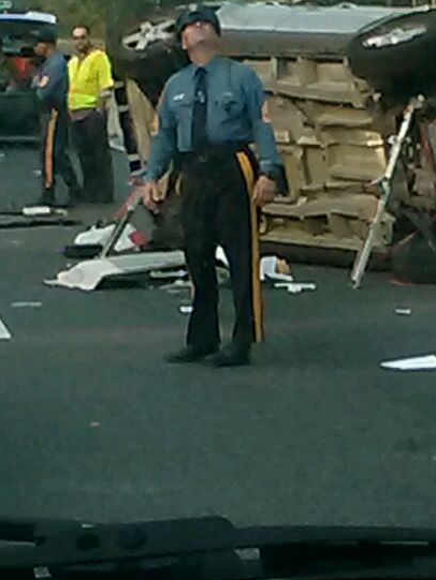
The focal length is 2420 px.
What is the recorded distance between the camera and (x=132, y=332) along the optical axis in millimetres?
14313

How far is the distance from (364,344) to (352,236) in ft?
13.7

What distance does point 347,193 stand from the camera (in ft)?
57.8

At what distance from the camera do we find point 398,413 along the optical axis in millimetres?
11009

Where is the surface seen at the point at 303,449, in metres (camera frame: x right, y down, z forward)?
(0.35, 0.66, 9.96)

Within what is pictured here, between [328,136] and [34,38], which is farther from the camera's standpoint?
[34,38]

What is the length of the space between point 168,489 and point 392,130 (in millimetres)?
8359

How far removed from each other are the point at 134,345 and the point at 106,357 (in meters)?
0.55

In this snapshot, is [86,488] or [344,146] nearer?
[86,488]

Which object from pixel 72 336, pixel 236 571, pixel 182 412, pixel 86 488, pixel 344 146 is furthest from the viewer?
pixel 344 146

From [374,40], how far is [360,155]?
1.15 m

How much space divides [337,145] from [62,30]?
1246 centimetres

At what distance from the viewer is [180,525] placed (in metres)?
3.02

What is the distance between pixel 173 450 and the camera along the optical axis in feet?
32.7

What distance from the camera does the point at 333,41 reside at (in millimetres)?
17446

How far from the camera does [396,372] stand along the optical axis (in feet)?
40.8

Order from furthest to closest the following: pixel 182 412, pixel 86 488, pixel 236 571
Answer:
pixel 182 412
pixel 86 488
pixel 236 571

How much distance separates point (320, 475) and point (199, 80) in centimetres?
364

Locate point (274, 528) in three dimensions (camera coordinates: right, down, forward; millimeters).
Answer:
(72, 306, 3092)

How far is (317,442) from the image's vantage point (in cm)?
1016

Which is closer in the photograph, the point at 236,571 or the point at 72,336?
the point at 236,571

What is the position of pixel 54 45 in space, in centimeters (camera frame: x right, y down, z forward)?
(-170, -254, 2520)

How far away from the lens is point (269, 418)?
10.9m
